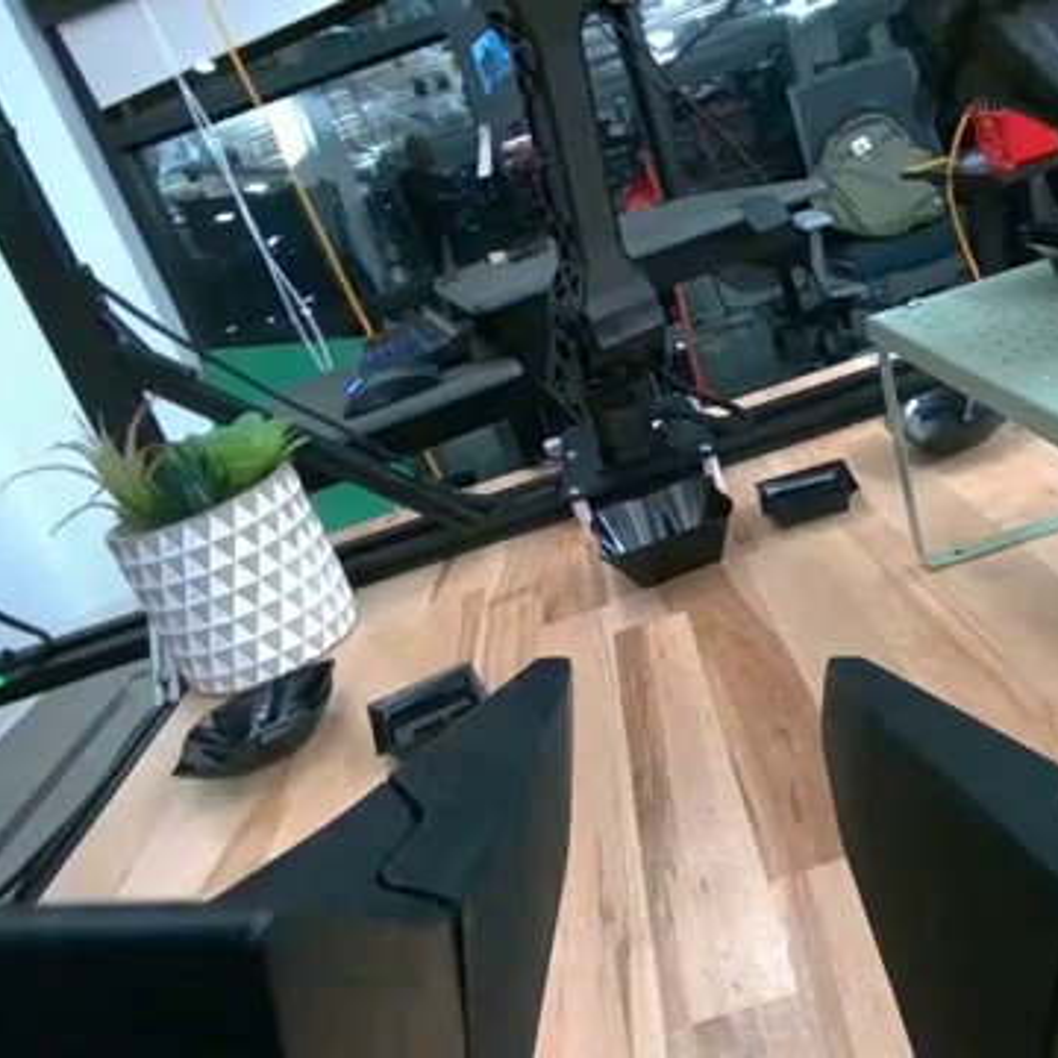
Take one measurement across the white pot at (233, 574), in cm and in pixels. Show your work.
Physical size ≈ 12.6 cm
Edge pixels: (153, 624), (328, 540)
Size in the image = √((328 − 153)² + (624 − 540)²) = 194 px
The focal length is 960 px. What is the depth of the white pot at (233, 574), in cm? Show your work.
Distance = focal length × physical size ÷ size in the image = 960 × 12.6 ÷ 194 = 62.4 cm
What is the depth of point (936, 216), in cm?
327.1
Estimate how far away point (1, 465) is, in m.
2.845
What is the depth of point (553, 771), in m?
0.087
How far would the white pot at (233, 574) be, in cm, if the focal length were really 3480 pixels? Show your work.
Distance = focal length × physical size ÷ size in the image = 3480 × 12.6 ÷ 194 = 226.0 cm
